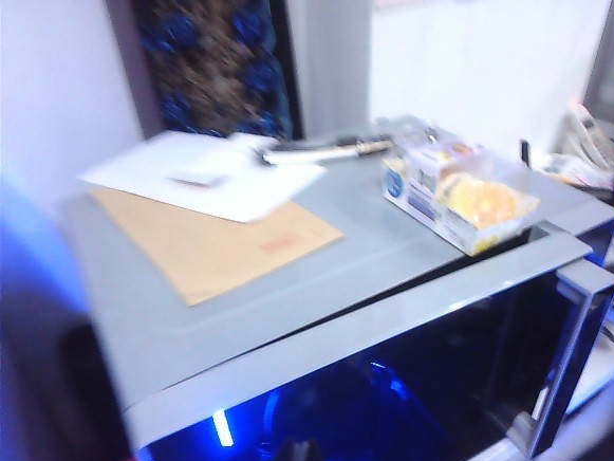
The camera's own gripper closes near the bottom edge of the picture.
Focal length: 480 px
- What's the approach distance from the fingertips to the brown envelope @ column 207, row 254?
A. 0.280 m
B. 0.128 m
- A
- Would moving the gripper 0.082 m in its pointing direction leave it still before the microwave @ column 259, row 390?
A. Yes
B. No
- A
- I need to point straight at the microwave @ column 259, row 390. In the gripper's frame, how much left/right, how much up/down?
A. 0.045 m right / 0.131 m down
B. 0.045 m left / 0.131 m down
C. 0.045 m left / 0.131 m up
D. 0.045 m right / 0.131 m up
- B
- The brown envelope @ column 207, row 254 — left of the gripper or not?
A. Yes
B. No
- A
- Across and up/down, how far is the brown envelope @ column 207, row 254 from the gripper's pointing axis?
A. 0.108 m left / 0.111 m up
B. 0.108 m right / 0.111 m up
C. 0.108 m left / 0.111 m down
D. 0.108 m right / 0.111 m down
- C
